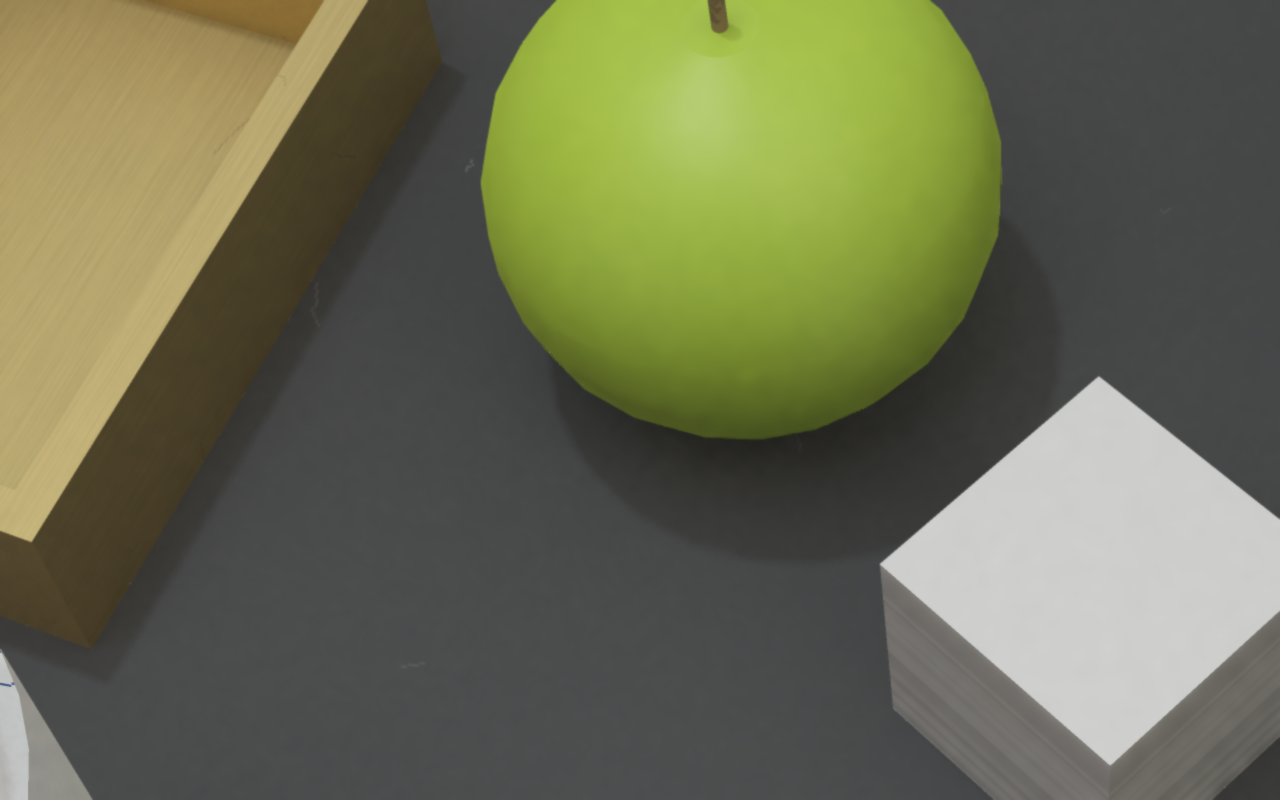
Q: From the camera's point of view, is the point at x=1269, y=414 more than 20 cm away?
A: Yes
Q: From the viewpoint of this shot, is the point at x=949, y=437 under 20 cm away?
A: No
Q: Give me the depth of the point at x=1129, y=763. Roughly is fine.
A: ~39 cm
